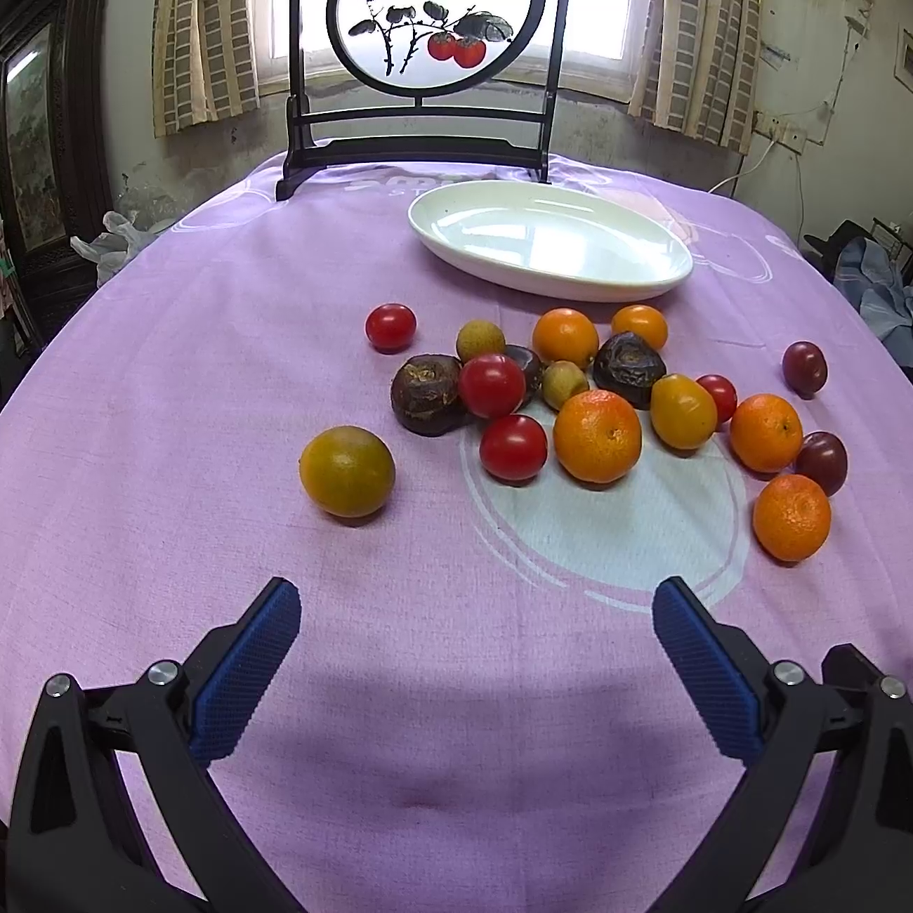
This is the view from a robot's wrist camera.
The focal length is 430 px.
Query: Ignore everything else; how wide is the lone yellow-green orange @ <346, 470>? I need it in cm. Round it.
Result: Roughly 4 cm
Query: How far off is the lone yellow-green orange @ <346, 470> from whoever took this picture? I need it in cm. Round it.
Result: Roughly 16 cm
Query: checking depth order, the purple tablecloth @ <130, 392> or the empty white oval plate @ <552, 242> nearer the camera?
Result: The purple tablecloth
